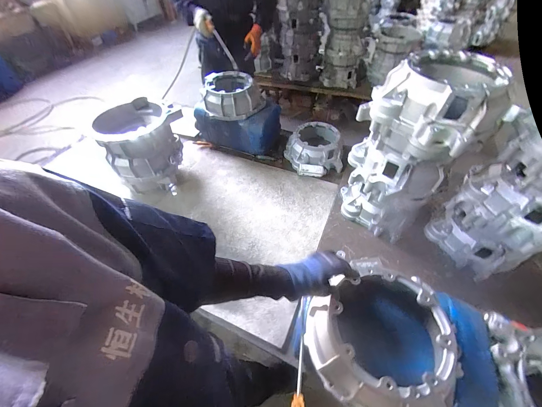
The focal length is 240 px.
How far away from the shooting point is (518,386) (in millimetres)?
518

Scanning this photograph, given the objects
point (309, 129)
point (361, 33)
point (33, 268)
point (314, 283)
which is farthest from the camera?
point (361, 33)

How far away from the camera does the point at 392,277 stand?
553 mm

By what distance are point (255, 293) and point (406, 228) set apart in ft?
2.717

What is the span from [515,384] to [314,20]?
2230mm

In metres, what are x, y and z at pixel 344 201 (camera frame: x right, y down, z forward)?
(0.344, -0.011, 1.112)

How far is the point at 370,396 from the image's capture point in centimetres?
44.8

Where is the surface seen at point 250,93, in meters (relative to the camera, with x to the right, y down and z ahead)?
(-0.103, -0.555, 1.200)

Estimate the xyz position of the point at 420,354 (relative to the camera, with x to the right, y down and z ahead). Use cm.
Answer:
(36.8, 37.2, 58.3)

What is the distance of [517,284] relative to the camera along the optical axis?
91.2 cm

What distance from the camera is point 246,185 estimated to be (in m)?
1.238

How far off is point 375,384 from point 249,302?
51.8cm

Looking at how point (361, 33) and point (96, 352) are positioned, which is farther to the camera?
point (361, 33)

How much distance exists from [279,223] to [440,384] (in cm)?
74.7

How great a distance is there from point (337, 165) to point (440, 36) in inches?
62.73

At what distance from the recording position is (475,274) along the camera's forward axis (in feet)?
2.998

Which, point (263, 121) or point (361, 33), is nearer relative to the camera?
point (263, 121)

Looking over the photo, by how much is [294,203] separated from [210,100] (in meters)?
0.672

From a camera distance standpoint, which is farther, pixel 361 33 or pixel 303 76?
pixel 303 76

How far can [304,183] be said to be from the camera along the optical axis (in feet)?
4.096

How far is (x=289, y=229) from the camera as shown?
106.9 centimetres

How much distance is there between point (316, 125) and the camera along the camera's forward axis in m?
1.423

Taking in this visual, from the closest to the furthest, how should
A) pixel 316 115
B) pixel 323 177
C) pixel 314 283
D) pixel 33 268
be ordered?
pixel 33 268 → pixel 314 283 → pixel 323 177 → pixel 316 115
